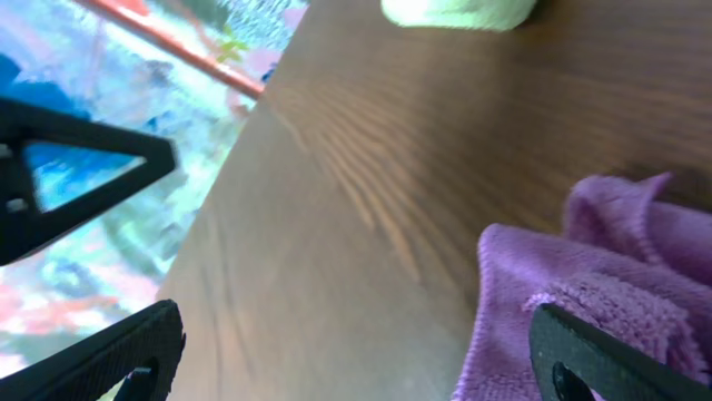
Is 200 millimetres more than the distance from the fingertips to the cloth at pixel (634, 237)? yes
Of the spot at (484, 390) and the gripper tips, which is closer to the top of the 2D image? the gripper tips
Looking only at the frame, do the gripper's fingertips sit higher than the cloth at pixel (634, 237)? no
